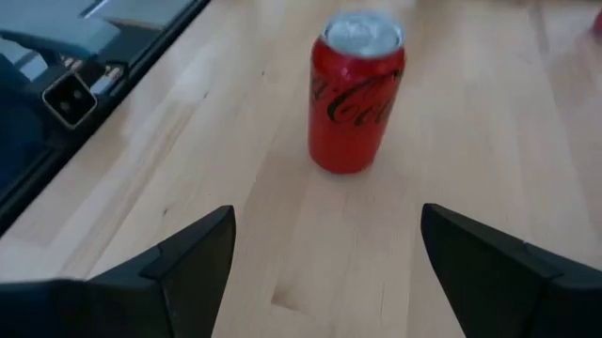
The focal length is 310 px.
What depth does the camera see the spot at [560, 174] at?

26.7 cm

Depth-wise, the spot at [201, 26] or the spot at [325, 298]: which comes first?

the spot at [325, 298]

Could you check which is nearer to the camera, the spot at [261, 143] or the spot at [376, 144]?

the spot at [376, 144]

Between the spot at [325, 298] and the spot at [261, 143], how far is it?

15.4 cm

